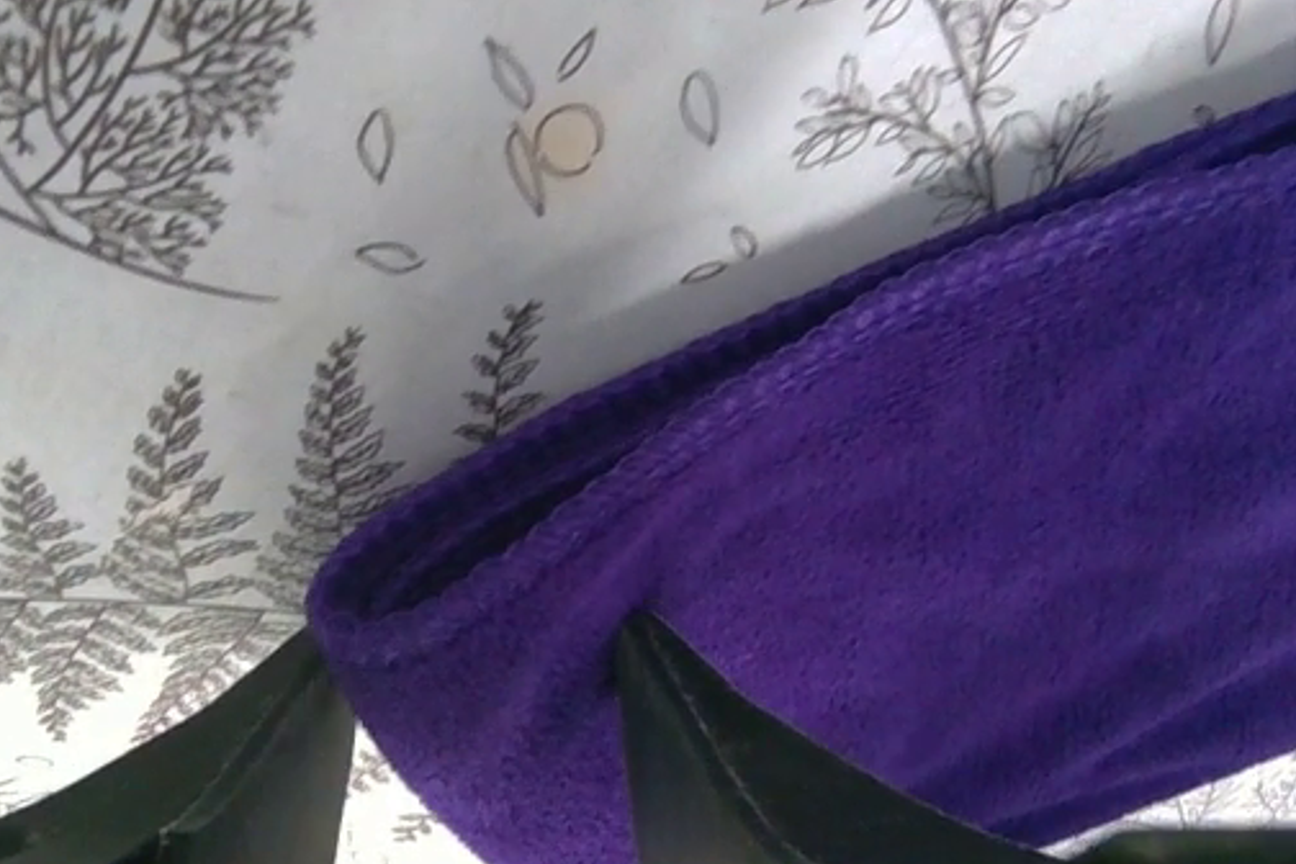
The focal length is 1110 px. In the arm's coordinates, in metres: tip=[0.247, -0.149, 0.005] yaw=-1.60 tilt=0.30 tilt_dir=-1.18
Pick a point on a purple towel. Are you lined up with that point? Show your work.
Purple towel: pixel (1101, 505)
Going straight down, the gripper lands at: (484, 636)
Gap right in the image ≈ 0.089 m
Gap up in the image ≈ 0.009 m
Image right, in the arm's axes = (cos(yaw), sin(yaw)) = (cos(-1.60), sin(-1.60)) = (-0.029, -1.000)
Image up, in the arm's axes = (-sin(yaw), cos(yaw)) = (1.000, -0.029)
Move = gap right * image right + gap up * image up = 0.089 * (-0.029, -1.000) + 0.009 * (1.000, -0.029) = (0.006, -0.089) m
New position = tip + move = (0.247, -0.149) + (0.006, -0.089) = (0.253, -0.238) m
Length of the move = sqrt(0.006^2 + (-0.089)^2) = 0.089 m
Lined up (within 0.02 m)? 0.089 >= 0.02, so no
